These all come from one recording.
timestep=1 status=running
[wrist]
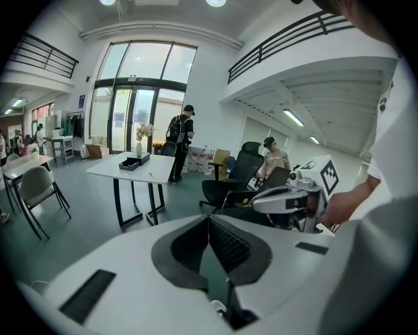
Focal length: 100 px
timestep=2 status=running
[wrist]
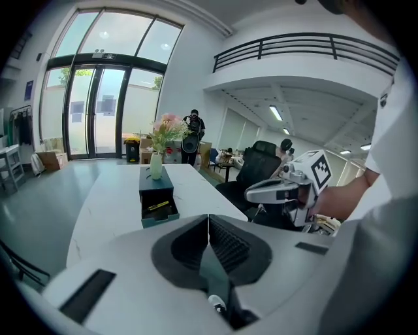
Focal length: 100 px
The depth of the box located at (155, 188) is 39 cm.
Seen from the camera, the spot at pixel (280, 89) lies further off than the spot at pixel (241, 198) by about 52 cm.
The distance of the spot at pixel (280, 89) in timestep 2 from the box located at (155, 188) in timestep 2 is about 297 cm.
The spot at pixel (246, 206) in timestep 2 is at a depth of 101 cm.
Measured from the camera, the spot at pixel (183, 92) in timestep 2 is 239 cm away.
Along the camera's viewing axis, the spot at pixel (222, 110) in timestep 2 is 342 cm out.
